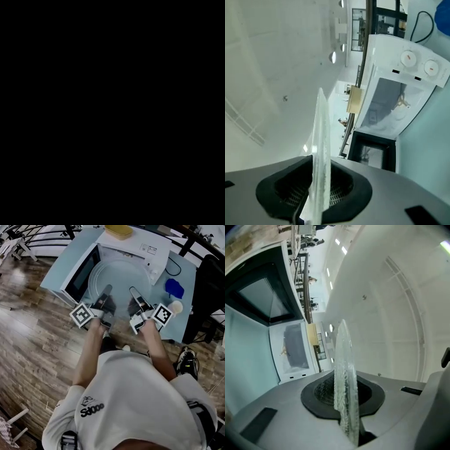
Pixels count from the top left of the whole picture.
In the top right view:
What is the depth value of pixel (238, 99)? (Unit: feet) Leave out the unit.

4.2

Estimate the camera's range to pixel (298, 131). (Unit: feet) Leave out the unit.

9.3

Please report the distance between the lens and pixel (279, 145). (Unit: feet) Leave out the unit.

8.1

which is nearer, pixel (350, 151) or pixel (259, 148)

pixel (350, 151)

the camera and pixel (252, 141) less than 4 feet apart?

no

